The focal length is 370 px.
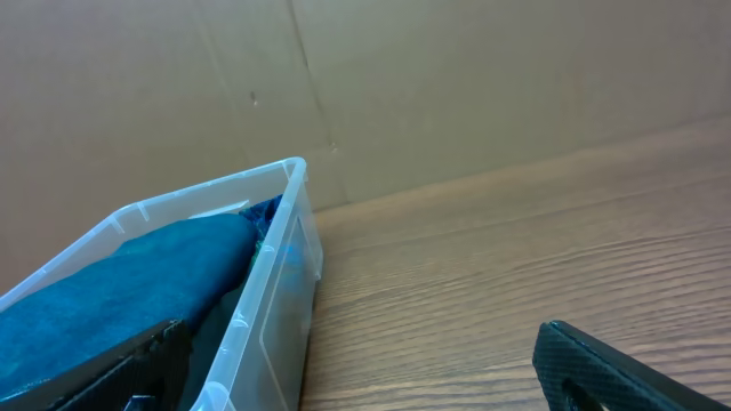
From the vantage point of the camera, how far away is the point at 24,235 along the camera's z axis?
716mm

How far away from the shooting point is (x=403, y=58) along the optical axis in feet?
1.828

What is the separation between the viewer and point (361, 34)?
21.50 inches

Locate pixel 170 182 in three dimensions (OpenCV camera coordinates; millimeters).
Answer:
(-340, -39, 655)

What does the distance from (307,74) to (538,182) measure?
14.96 inches

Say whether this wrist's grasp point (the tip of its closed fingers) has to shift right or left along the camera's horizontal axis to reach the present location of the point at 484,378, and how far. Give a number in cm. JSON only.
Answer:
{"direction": "right", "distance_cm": 9.4}

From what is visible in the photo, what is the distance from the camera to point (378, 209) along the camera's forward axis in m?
0.597

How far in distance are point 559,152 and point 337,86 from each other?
0.374 m

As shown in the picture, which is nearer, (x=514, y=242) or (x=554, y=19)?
(x=514, y=242)

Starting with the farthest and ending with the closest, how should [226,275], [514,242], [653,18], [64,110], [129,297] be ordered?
[64,110] → [653,18] → [514,242] → [226,275] → [129,297]

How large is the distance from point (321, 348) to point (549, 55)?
1.688 ft

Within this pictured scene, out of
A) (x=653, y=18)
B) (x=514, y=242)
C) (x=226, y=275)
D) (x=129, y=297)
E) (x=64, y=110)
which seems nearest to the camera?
(x=129, y=297)

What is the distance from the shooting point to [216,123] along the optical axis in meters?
0.609

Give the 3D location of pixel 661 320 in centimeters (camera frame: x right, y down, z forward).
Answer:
(23.2, 9.0, 28.4)

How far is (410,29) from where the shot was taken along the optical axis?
540 mm

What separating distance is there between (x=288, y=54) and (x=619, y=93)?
50.8 centimetres

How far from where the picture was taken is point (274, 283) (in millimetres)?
275

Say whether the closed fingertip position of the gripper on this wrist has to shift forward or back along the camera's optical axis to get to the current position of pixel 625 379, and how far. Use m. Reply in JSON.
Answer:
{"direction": "back", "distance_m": 0.030}

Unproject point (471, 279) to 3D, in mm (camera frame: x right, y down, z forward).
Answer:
(114, 79, 388)

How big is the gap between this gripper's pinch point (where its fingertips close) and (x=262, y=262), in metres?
0.185

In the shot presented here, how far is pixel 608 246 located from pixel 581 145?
0.923 ft

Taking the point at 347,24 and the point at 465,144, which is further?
the point at 465,144

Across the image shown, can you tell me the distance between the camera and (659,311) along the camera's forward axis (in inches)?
11.46

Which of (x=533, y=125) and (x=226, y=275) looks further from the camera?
(x=533, y=125)

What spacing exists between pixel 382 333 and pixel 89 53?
2.004 ft

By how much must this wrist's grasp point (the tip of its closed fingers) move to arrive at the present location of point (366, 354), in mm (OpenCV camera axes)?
(4, 102, 242)

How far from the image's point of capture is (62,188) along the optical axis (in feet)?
2.195
